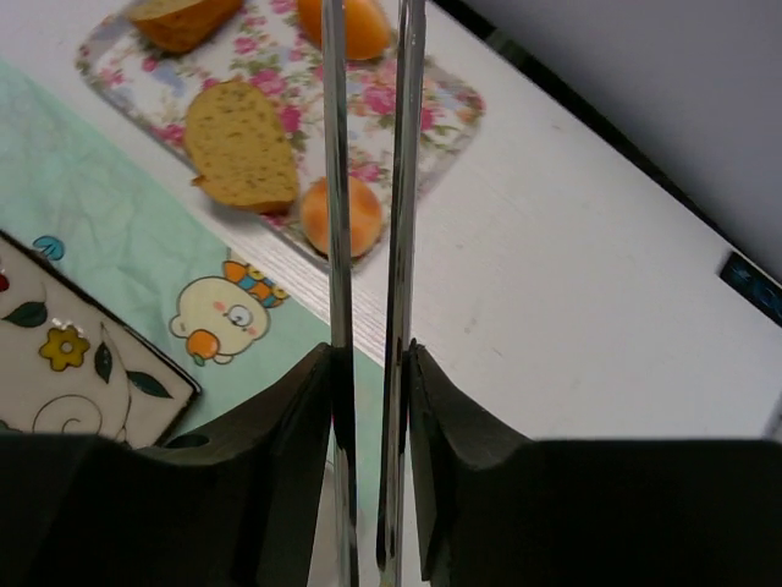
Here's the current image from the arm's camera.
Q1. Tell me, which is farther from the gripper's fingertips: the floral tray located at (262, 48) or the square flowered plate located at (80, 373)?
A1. the floral tray

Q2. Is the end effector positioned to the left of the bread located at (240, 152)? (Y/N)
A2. N

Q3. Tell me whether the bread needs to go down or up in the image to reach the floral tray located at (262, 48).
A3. up

